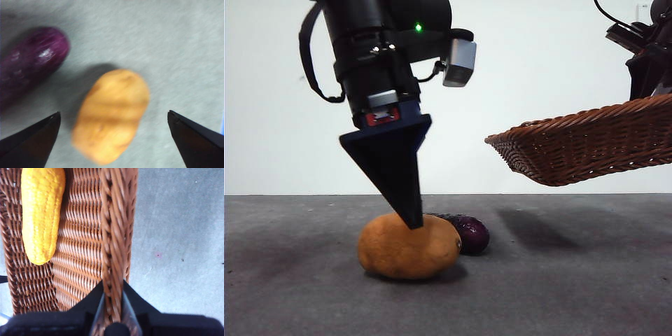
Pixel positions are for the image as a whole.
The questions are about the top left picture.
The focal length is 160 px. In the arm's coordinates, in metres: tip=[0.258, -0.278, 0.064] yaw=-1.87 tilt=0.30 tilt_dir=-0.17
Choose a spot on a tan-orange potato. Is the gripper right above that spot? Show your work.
Tan-orange potato: pixel (111, 114)
Where the gripper would land: (114, 116)
Error right in the image: about -0.003 m
Error up in the image: about 0.001 m
Image right, in the arm's axes = (cos(yaw), sin(yaw)) = (cos(-1.87), sin(-1.87)) = (-0.295, -0.956)
Image up, in the arm's axes = (-sin(yaw), cos(yaw)) = (0.956, -0.295)
Move = error right * image right + error up * image up = -0.003 * (-0.295, -0.956) + 0.001 * (0.956, -0.295) = (0.002, 0.003) m
Goal = tip + move = (0.258, -0.278) + (0.002, 0.003) = (0.260, -0.275) m
Length of the move = sqrt(0.002^2 + 0.003^2) = 0.004 m
Lined up (within 0.02 m)? 0.004 < 0.02, so yes
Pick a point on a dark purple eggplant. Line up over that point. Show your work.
Dark purple eggplant: pixel (29, 63)
Where the gripper would land: (114, 116)
Error right in the image: about -0.078 m
Error up in the image: about 0.046 m
Image right, in the arm's axes = (cos(yaw), sin(yaw)) = (cos(-1.87), sin(-1.87)) = (-0.295, -0.956)
Image up, in the arm's axes = (-sin(yaw), cos(yaw)) = (0.956, -0.295)
Move = error right * image right + error up * image up = -0.078 * (-0.295, -0.956) + 0.046 * (0.956, -0.295) = (0.067, 0.061) m
Goal = tip + move = (0.258, -0.278) + (0.067, 0.061) = (0.325, -0.217) m
Length of the move = sqrt(0.067^2 + 0.061^2) = 0.091 m
Lined up already (within 0.02 m)? 0.091 >= 0.02, so no
